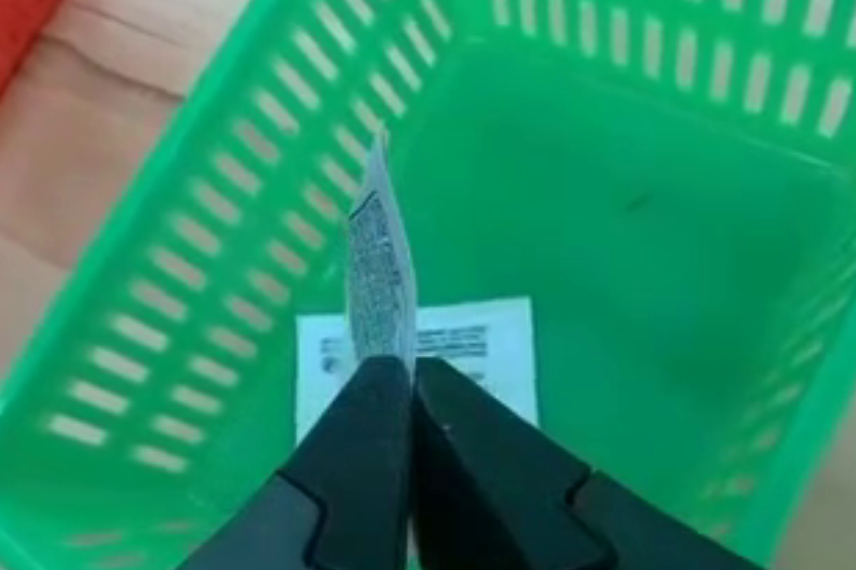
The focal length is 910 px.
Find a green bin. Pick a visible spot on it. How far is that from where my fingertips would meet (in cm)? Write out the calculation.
Where the fingertips would meet: pixel (427, 412), depth ≈ 10.9 cm
Green bin: pixel (788, 9), depth ≈ 15.0 cm
Ahead = object depth − fingertip depth = 15.0 − 10.9 = 4.1 cm
Right of the fingertips ≈ 6.4 cm
Down from the fingertips ≈ -6.0 cm
Distance = √(ahead² + right² + down²) = √(4.1² + 6.4² + (-6.0)²) = 9.7 cm
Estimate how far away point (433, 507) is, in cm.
9.3
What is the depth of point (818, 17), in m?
0.148
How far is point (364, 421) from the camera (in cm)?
8.8
